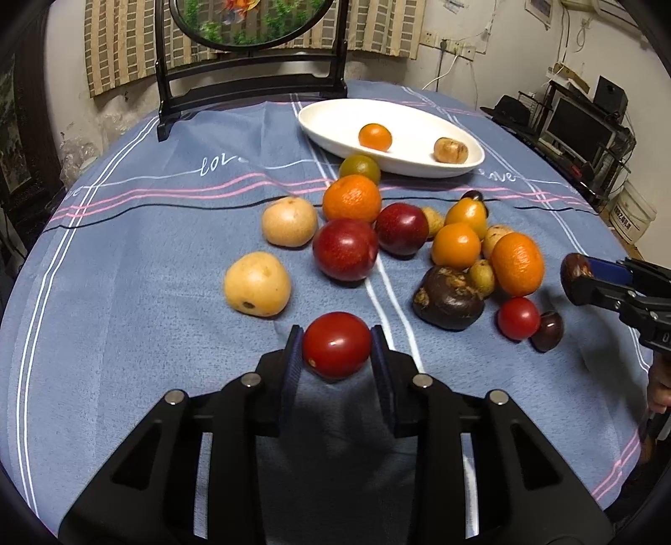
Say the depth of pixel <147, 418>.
5.2 cm.
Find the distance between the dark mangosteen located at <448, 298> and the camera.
14.2 cm from the camera.
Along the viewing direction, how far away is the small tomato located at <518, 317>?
About 13.5 cm from the camera.
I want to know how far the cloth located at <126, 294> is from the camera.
Somewhere near 14.0 cm.
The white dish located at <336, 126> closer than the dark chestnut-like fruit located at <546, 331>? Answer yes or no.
No.
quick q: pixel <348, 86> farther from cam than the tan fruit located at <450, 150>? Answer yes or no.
Yes.
